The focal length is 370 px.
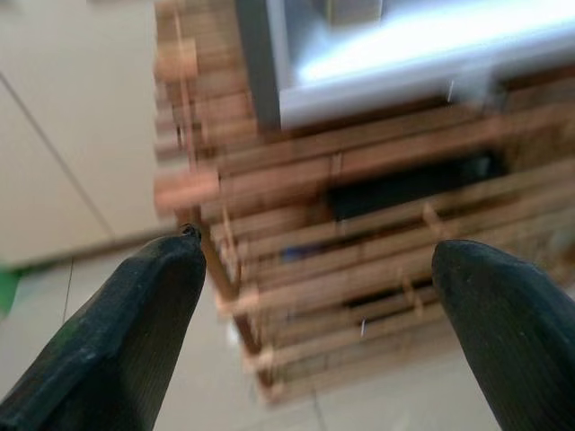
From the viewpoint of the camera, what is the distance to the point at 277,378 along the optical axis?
2.444 feet

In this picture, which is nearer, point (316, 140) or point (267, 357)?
point (316, 140)

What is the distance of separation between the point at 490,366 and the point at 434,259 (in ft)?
0.108

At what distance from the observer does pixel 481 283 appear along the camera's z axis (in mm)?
79

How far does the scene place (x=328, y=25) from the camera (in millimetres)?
351

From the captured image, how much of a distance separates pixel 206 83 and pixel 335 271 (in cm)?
27.3

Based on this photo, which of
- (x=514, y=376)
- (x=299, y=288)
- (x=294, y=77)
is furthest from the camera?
(x=299, y=288)

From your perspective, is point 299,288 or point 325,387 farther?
point 325,387

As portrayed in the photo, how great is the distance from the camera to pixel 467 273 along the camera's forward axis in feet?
0.276

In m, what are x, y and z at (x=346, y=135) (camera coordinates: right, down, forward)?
(0.052, -0.075, 0.338)

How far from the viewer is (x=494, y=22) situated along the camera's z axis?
35.5cm

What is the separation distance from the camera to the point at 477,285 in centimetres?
8.0

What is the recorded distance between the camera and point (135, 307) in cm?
6.4

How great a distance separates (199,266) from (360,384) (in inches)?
31.74

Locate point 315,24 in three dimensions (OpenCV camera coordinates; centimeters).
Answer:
(2.6, -19.6, 36.9)

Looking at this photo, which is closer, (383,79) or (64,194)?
(383,79)

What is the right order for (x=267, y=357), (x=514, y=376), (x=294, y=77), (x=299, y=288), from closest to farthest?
(x=514, y=376) → (x=294, y=77) → (x=299, y=288) → (x=267, y=357)

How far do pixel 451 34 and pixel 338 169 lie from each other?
18.0cm

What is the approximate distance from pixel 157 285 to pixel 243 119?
12.02 inches

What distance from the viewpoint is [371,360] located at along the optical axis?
818 mm

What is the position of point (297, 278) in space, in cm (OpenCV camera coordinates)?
(1.0, 7.9, 46.3)

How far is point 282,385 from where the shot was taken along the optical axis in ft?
2.440

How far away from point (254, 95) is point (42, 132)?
0.629 meters
